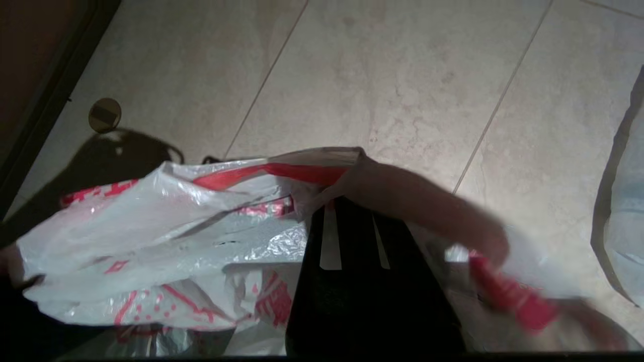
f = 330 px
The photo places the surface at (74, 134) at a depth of 20.5 inches.
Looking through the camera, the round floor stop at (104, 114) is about 20.3 inches away.
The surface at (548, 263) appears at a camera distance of 15.0 inches.
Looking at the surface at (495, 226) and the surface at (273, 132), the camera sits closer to the surface at (495, 226).
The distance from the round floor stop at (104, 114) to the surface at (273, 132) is 11.3 inches.
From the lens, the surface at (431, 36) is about 17.0 inches away.
